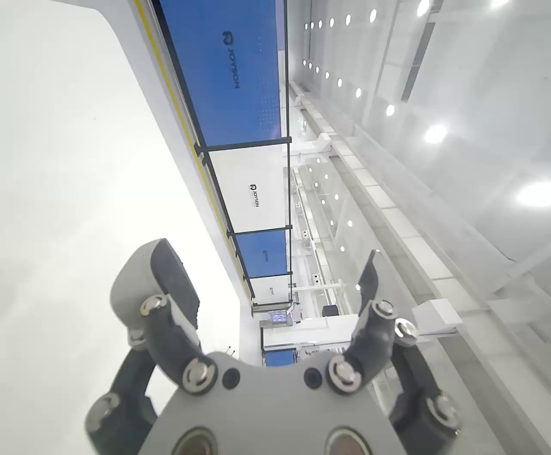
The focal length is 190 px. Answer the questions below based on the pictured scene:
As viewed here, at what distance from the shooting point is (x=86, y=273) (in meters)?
0.210

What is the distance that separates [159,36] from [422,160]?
378.4 centimetres

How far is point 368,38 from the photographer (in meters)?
3.894

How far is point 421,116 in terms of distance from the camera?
10.085 feet

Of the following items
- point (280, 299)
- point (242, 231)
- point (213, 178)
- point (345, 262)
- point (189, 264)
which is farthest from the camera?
point (345, 262)

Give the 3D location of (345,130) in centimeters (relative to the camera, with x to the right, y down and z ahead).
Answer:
(206.7, -257.4, 505.2)

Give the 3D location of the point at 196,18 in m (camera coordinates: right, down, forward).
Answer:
(-0.457, -1.366, 1.252)

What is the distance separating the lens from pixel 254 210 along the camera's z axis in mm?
2087

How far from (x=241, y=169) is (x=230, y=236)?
0.883 metres

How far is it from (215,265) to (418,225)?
3864mm

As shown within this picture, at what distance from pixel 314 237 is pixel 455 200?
10.290ft

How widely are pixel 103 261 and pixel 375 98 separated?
204.49 inches

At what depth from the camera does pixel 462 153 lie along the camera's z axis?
8.480 feet

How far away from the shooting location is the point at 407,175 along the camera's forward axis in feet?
11.352

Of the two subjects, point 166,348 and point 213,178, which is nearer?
point 166,348

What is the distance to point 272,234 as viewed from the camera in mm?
2295

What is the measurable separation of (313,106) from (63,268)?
294.40 inches

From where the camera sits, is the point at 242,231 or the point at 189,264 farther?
the point at 242,231

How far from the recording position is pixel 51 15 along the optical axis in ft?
0.634

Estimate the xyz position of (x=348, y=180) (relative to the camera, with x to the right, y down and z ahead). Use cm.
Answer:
(209.9, -123.4, 490.8)

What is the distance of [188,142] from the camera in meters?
1.743

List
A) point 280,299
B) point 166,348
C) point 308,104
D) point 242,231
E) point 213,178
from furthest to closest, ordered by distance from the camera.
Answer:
point 308,104, point 280,299, point 242,231, point 213,178, point 166,348

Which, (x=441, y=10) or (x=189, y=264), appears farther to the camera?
(x=441, y=10)
